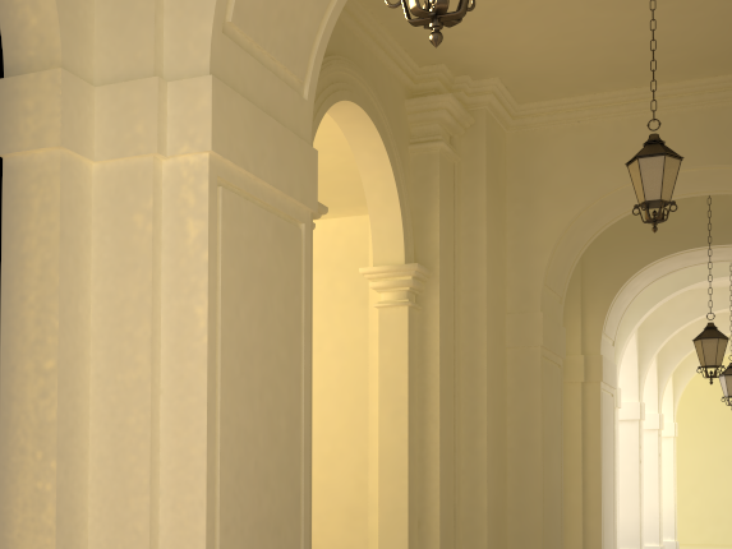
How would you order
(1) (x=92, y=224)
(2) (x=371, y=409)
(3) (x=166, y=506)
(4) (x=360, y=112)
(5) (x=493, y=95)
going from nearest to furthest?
(3) (x=166, y=506), (1) (x=92, y=224), (4) (x=360, y=112), (2) (x=371, y=409), (5) (x=493, y=95)

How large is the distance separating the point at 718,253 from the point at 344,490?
7.34m

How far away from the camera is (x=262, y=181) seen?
22.7 ft

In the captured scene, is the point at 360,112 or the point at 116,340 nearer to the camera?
the point at 116,340

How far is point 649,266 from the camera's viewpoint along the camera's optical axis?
18526mm

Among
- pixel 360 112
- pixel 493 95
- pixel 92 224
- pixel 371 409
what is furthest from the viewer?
pixel 493 95

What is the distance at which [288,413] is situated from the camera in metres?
7.04

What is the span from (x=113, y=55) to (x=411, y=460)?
695 centimetres

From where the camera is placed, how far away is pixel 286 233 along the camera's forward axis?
7.24 meters

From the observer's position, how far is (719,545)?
36566 mm

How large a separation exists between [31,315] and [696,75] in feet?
32.3

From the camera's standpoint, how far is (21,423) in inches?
237

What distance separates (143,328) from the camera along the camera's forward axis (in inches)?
244

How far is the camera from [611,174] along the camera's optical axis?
1424cm

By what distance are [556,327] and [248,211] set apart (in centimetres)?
884

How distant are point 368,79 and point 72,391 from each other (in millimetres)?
6645

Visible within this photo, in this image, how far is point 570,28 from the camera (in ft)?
40.7

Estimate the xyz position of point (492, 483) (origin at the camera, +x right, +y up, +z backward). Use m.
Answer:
(1.52, -2.49, -13.25)

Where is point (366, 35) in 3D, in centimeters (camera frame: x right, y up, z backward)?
(-1, 241, -1202)

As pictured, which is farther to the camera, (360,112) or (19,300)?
(360,112)

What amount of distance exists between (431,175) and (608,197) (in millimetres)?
2626

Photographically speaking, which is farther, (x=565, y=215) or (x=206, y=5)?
(x=565, y=215)

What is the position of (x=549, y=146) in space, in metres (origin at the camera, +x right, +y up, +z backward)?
(2.29, 1.56, -14.58)
